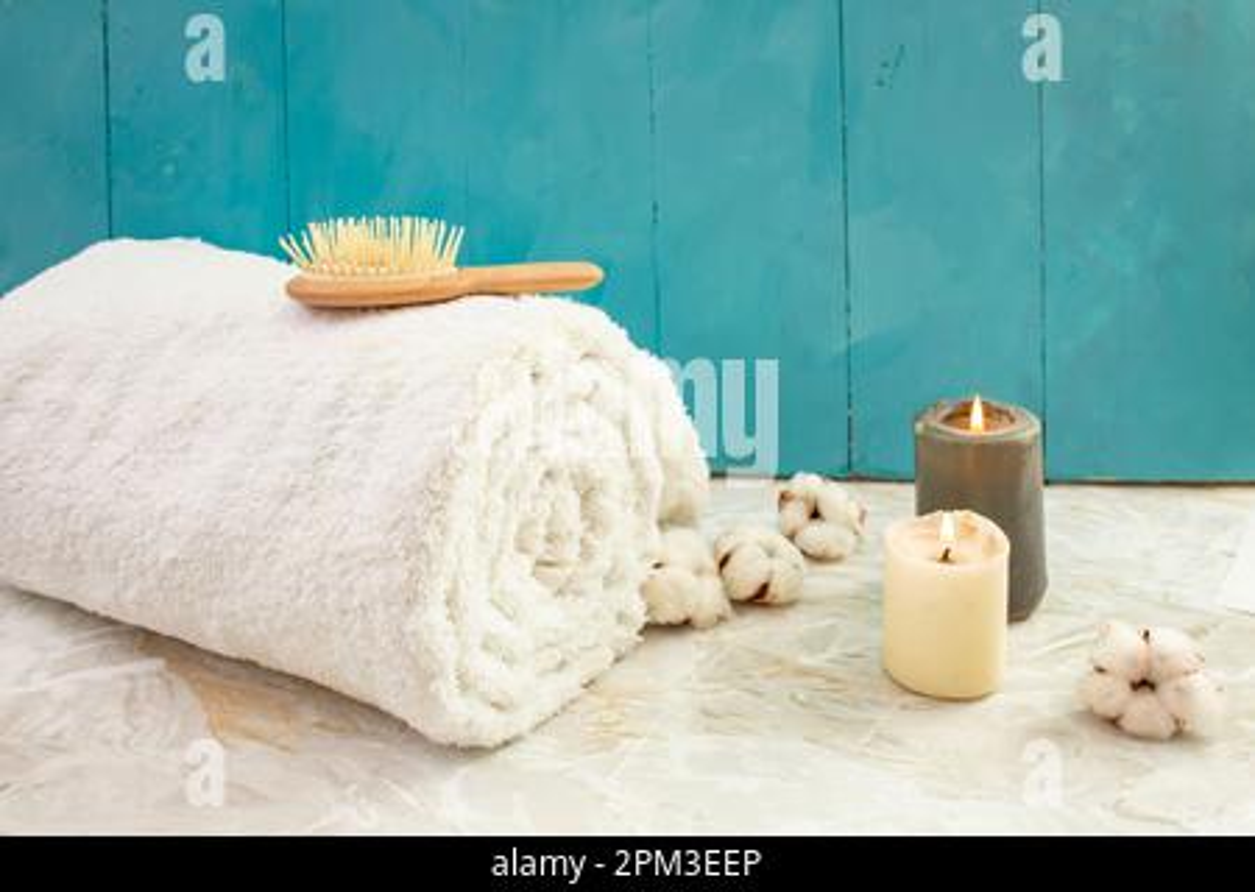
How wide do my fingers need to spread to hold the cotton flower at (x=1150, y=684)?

7.0 cm

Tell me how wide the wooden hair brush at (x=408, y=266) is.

4.6 cm

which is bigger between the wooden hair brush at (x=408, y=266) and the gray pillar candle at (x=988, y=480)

the wooden hair brush

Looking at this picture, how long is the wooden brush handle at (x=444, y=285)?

16.5 cm

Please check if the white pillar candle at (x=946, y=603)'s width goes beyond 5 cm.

yes

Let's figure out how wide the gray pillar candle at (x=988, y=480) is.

7.1 cm

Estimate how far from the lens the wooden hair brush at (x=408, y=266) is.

118.3 cm

